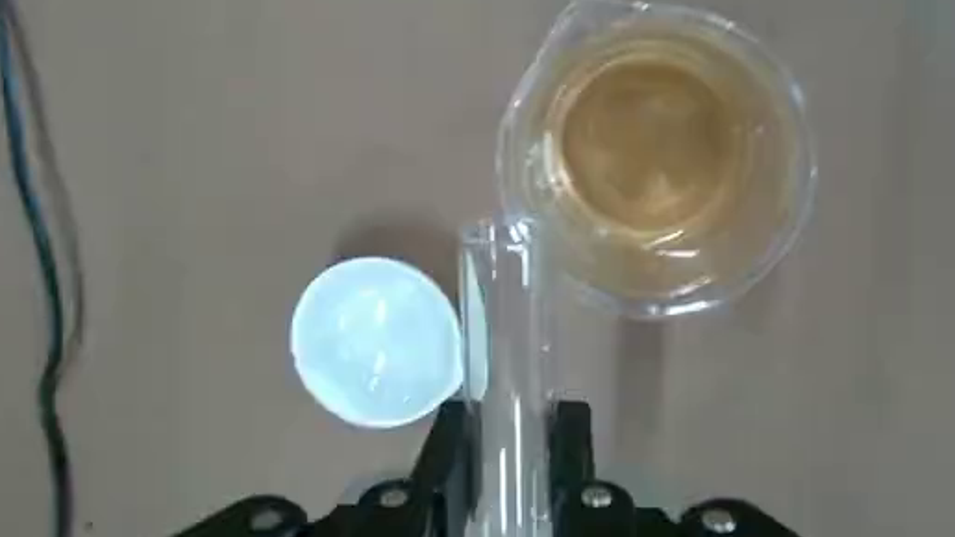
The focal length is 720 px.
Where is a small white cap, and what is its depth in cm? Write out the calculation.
Position in the image: (376, 334)
Edge pixels: (376, 258), (376, 426)
Apparent size = 426 − 258 = 168 px
True size ≈ 6.6 cm
Distance = focal length × true size ÷ apparent size = 720 × 6.6 ÷ 168 = 28.3 cm
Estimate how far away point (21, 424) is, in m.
0.32
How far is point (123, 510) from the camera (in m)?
0.32
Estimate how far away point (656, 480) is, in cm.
29.4
